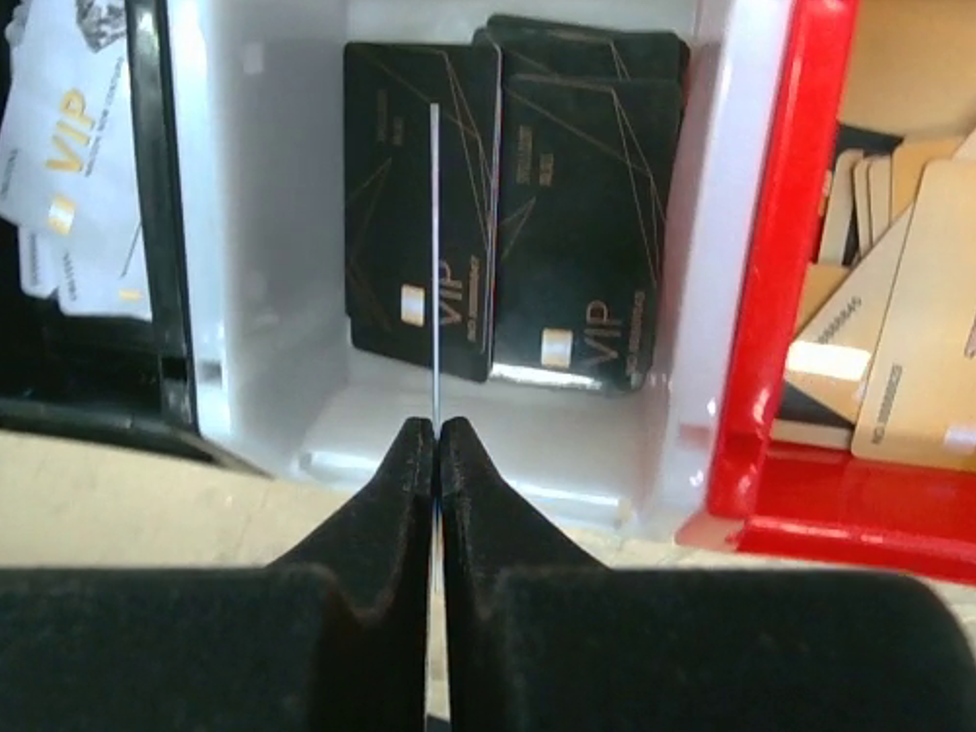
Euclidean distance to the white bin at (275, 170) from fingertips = 8.3cm
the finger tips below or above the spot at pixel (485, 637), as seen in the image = above
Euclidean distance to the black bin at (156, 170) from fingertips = 8.6cm
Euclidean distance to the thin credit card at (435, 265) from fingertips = 7.8cm
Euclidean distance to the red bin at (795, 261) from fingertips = 7.5cm
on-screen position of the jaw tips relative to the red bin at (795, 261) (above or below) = below
